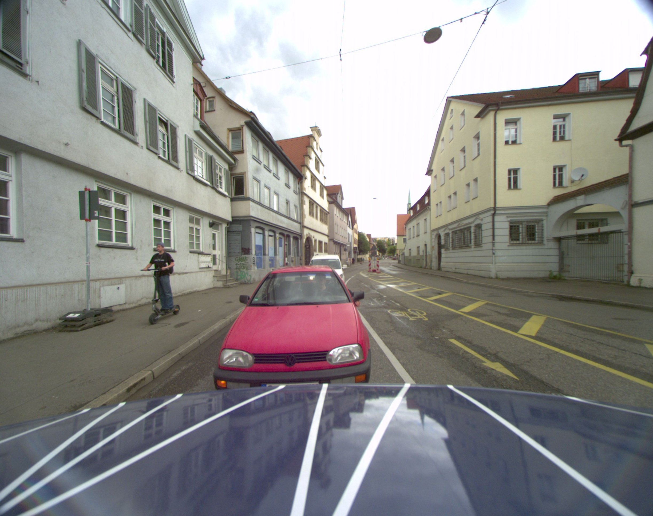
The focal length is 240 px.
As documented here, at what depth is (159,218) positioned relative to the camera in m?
8.57

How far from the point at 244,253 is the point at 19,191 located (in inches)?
384

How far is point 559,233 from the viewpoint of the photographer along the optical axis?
48.6 feet

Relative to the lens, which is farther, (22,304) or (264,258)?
(264,258)

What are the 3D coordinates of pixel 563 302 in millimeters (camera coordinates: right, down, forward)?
(8895, 1662, 9144)

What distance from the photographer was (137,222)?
294 inches

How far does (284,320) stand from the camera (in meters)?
3.14

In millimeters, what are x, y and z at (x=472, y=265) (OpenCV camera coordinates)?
(10879, 538, 18125)

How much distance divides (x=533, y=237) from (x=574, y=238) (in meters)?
2.74

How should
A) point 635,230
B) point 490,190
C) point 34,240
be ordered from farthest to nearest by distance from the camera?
point 490,190, point 635,230, point 34,240

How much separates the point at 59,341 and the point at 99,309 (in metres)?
1.42

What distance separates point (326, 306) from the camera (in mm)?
4030

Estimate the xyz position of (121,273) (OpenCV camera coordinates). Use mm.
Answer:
(-5780, 433, 6820)

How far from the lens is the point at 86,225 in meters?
5.18

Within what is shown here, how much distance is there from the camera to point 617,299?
341 inches

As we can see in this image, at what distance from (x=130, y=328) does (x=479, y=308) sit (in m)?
9.49

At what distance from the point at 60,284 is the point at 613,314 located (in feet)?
45.9

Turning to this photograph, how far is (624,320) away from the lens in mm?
6208

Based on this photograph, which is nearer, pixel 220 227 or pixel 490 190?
pixel 220 227

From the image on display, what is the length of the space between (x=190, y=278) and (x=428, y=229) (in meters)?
26.0

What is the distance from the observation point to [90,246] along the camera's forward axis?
585 cm

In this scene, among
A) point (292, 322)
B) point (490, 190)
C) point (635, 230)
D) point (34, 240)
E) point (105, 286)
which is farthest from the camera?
point (490, 190)
